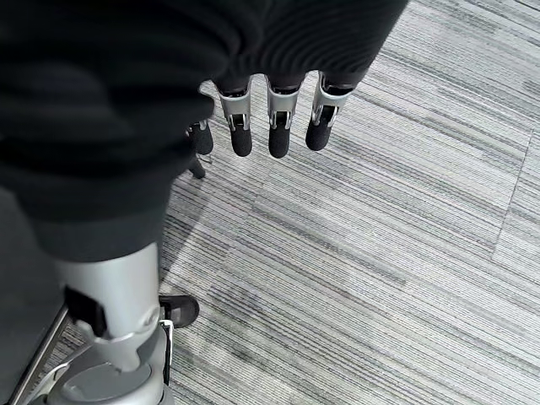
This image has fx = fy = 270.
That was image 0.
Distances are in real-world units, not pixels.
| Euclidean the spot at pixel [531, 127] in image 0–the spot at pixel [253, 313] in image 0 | 69.3 cm. |
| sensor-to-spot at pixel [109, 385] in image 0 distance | 20.6 cm. |
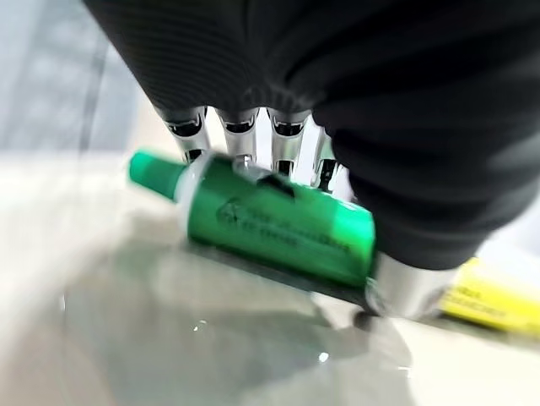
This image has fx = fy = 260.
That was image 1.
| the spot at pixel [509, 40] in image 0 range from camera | 58.1 cm. |
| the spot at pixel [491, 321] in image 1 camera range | 17.8 cm. |
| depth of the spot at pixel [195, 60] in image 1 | 6.8 cm. |
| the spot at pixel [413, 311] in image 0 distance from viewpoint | 50.3 cm. |
